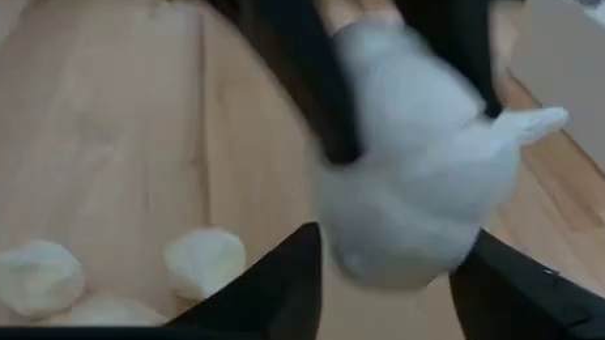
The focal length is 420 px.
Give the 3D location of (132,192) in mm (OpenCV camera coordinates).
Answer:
(-88, 12, 233)

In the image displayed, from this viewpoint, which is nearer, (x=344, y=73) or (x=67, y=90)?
(x=344, y=73)

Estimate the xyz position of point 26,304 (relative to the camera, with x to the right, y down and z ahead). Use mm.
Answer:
(-105, 51, 173)

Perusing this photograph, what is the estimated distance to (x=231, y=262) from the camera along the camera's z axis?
0.616ft

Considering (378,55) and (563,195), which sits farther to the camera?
(563,195)

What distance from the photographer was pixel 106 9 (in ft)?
1.25

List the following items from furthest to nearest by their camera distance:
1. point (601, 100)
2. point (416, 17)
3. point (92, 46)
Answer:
point (92, 46)
point (601, 100)
point (416, 17)

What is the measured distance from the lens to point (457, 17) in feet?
0.26

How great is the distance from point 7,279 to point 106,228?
4.3 cm

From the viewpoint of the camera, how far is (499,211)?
239 millimetres

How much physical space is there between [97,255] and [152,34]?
0.22m

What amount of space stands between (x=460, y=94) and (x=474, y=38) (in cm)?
1.3

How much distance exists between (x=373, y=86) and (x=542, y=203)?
217 mm

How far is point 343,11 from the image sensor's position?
1.361ft

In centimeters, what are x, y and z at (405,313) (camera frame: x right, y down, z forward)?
(4.8, 6.6, 19.1)

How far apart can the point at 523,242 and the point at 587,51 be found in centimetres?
17.2

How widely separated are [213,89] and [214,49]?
0.06 metres

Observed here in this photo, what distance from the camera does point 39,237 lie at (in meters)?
0.21

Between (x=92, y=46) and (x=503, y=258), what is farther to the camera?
(x=92, y=46)

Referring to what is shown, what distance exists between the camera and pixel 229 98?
0.30 m

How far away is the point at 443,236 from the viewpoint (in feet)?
0.26

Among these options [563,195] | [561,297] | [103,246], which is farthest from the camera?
[563,195]

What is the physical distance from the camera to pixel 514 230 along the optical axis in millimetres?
229
